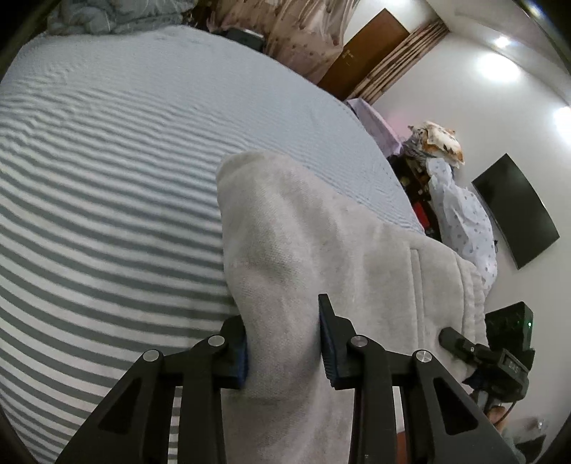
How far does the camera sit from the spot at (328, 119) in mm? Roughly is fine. 729
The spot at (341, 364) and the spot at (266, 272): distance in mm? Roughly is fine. 51
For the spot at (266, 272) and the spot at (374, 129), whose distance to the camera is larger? spot at (374, 129)
